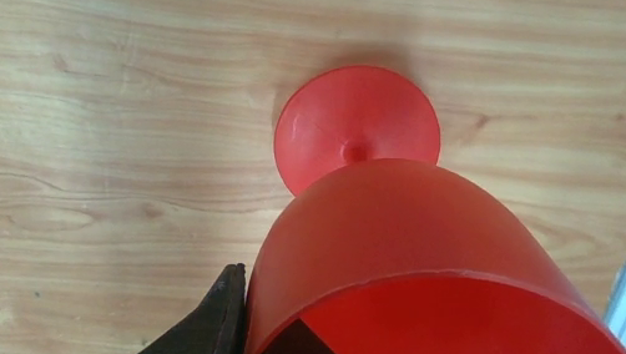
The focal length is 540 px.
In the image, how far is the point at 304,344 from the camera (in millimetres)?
87

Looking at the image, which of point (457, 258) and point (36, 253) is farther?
point (36, 253)

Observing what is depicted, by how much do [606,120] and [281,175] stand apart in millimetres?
160

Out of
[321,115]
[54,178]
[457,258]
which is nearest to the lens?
[457,258]

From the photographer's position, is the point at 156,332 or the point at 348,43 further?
the point at 156,332

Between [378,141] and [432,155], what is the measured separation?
0.026m

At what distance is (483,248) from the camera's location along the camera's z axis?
9.6cm

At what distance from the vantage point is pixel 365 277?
8.9cm

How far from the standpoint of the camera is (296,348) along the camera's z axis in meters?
0.085

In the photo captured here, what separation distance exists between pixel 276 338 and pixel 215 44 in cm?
17.8

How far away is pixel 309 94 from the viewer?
0.789 feet

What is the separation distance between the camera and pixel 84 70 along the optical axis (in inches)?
9.42

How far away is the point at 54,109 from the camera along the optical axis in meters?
0.245

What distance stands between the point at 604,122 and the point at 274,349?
0.799ft

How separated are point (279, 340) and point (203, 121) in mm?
180

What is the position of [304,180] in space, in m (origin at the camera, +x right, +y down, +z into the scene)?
(-0.004, 0.002, 0.247)

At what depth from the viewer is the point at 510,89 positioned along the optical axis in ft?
0.854

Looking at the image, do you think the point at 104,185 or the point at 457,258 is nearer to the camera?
the point at 457,258

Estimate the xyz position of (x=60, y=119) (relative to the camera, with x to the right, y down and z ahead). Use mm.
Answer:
(-120, -28, 248)

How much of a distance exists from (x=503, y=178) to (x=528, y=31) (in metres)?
0.073

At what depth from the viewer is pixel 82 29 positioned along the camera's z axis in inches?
9.14

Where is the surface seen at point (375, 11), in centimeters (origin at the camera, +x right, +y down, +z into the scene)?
(2.7, -7.2, 24.1)

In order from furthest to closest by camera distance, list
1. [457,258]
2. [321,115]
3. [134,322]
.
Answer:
[134,322] > [321,115] > [457,258]
